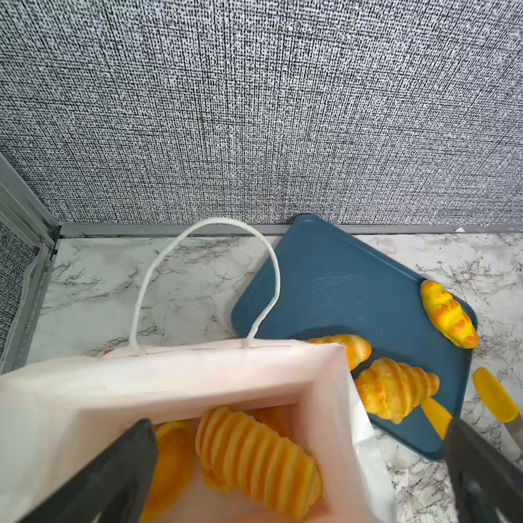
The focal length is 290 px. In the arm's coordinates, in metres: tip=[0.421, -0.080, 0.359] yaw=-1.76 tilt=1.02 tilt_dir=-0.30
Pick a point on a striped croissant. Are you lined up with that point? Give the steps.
Striped croissant: pixel (394, 385)
Spot straight below the gripper: (250, 445)
Offset right in the image ≈ 0.185 m
Offset up in the image ≈ 0.064 m
Image right, in the arm's axes = (cos(yaw), sin(yaw)) = (cos(-1.76), sin(-1.76)) = (-0.188, -0.982)
Image up, in the arm's axes = (-sin(yaw), cos(yaw)) = (0.982, -0.188)
Move = offset right * image right + offset up * image up = 0.185 * (-0.188, -0.982) + 0.064 * (0.982, -0.188) = (0.028, -0.194) m
Target = tip + move = (0.421, -0.080) + (0.028, -0.194) = (0.449, -0.274) m
Distance to move = sqrt(0.028^2 + (-0.194)^2) = 0.196 m
Lined up (within 0.02 m)? 0.196 >= 0.02, so no
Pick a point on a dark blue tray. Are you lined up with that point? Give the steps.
Dark blue tray: pixel (350, 291)
Spot straight below the gripper: (250, 445)
Offset right in the image ≈ 0.165 m
Offset up in the image ≈ 0.219 m
Image right, in the arm's axes = (cos(yaw), sin(yaw)) = (cos(-1.76), sin(-1.76)) = (-0.188, -0.982)
Image up, in the arm's axes = (-sin(yaw), cos(yaw)) = (0.982, -0.188)
Move = offset right * image right + offset up * image up = 0.165 * (-0.188, -0.982) + 0.219 * (0.982, -0.188) = (0.184, -0.203) m
Target = tip + move = (0.421, -0.080) + (0.184, -0.203) = (0.605, -0.283) m
Distance to move = sqrt(0.184^2 + (-0.203)^2) = 0.274 m
Lined up (within 0.02 m)? 0.274 >= 0.02, so no
